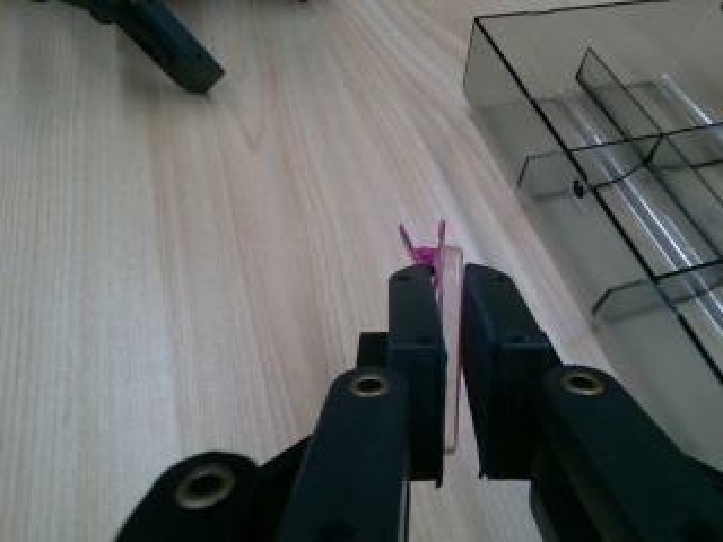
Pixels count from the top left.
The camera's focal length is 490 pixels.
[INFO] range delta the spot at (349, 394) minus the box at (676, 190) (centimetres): -12.8
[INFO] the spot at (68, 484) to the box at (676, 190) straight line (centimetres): 23.9
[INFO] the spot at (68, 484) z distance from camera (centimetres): 14.3
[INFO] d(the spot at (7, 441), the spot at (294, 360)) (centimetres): 8.3
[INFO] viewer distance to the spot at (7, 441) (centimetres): 15.0
